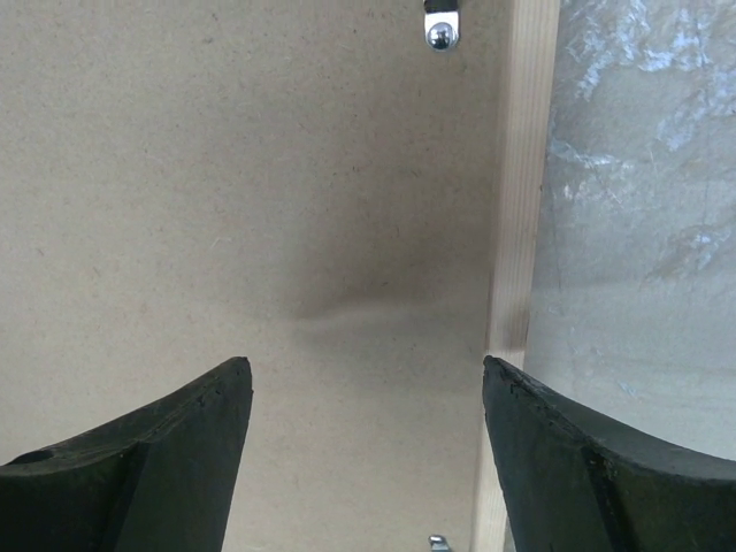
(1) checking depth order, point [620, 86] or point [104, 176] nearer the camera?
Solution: point [620, 86]
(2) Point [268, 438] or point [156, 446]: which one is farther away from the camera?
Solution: point [268, 438]
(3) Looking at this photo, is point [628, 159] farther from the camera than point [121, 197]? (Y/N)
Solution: N
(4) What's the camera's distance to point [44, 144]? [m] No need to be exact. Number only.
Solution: 0.17
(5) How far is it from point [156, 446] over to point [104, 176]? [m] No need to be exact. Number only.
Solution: 0.12
